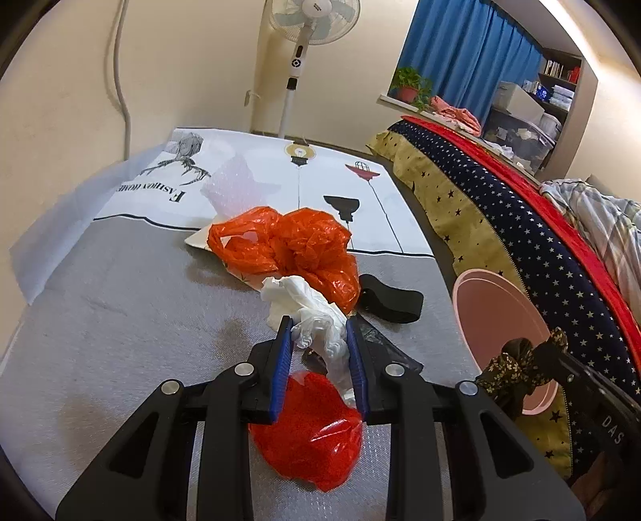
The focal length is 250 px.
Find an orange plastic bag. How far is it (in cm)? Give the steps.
Position in the image: (305, 243)
Opposite edges: (228, 220), (357, 271)
Size in pixels = sqrt((357 - 228)**2 + (271 - 220)**2) = 139 px
Actual size ~ 11.7 cm
Depth = focal length * actual size / size in pixels = 250 * 11.7 / 139 = 21.0 cm
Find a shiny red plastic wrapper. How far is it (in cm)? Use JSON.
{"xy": [312, 444], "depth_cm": 11.1}
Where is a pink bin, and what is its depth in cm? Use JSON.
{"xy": [492, 311], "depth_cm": 36.5}
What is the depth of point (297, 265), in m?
0.204
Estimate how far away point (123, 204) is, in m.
0.245
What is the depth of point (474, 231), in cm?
48.1
